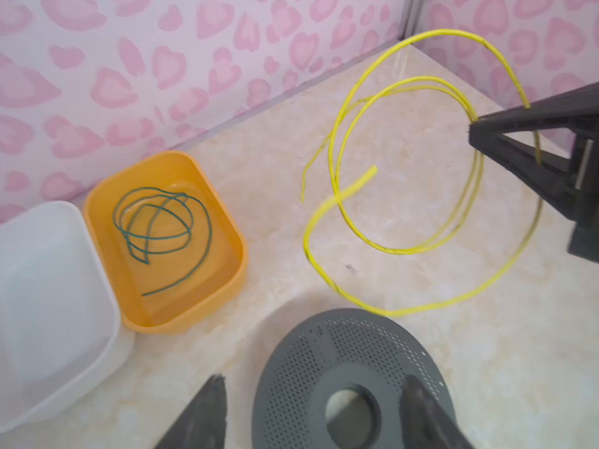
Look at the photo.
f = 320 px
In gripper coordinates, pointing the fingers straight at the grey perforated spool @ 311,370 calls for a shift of 4 millimetres right and 199 millimetres down.
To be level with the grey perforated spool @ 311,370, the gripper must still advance 166 millimetres.
